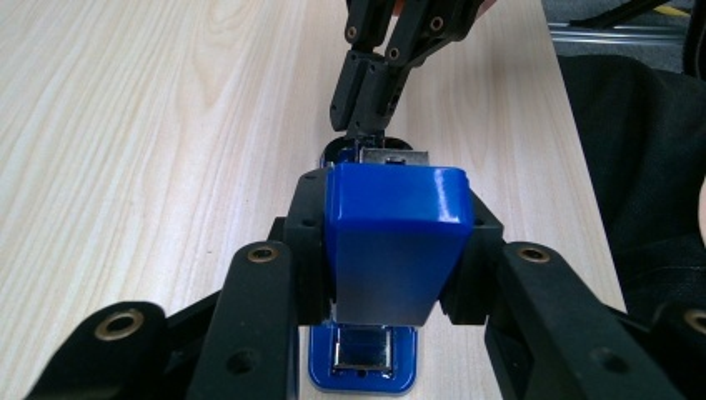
Operator: Along the camera's viewing axis, how much farther is the spot at <668, 279> than the spot at <357, 259>?
Robot: 5.1 inches
Operator: Along the camera's viewing axis, how much farther is the spot at <508, 75> than the spot at <347, 232>?
Robot: 7.5 inches
Operator: Along the camera's viewing axis, how much farther is the spot at <327, 55> than the spot at <200, 214>?
Robot: 2.2 inches
